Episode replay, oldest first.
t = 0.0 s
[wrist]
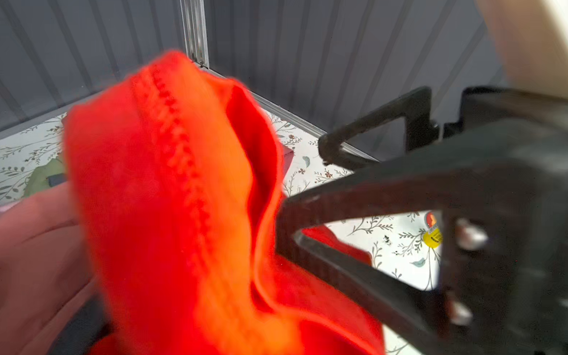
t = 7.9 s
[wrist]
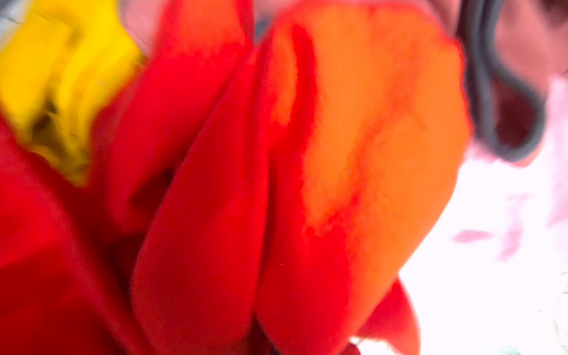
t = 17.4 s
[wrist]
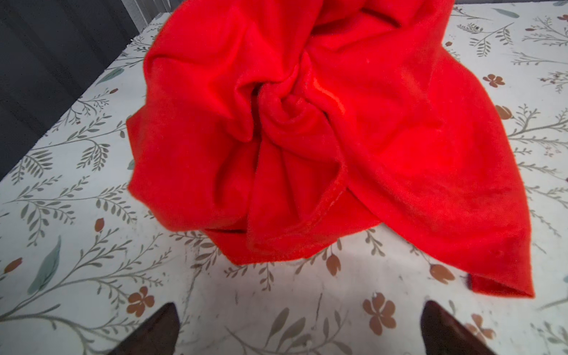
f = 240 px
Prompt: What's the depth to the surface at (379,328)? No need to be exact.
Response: 116 millimeters

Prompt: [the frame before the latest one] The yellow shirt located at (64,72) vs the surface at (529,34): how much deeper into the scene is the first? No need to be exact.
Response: 47 millimeters

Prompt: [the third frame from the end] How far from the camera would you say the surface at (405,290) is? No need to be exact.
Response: 78 millimeters

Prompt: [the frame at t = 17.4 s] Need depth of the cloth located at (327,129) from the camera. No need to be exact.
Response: 106 millimeters

